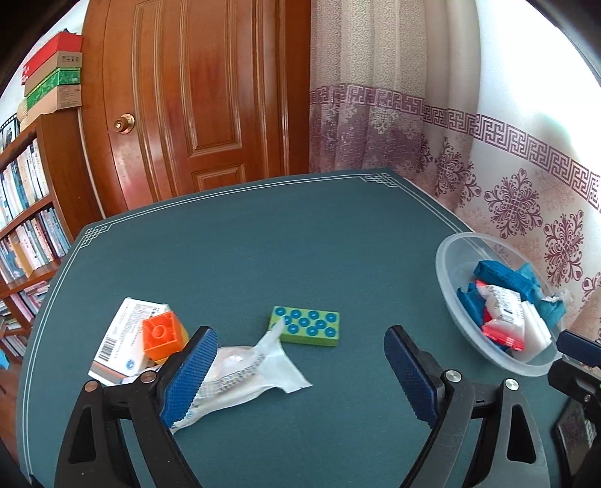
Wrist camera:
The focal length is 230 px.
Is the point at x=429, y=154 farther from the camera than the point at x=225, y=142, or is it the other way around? the point at x=225, y=142
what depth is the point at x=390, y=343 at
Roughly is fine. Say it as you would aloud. one hundred one millimetres
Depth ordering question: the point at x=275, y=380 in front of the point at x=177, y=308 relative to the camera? yes
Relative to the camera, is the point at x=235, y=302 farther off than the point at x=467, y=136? no
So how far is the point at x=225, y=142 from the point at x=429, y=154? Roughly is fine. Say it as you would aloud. six hundred forty-two millimetres
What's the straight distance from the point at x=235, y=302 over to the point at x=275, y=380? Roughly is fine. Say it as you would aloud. one hundred three millimetres
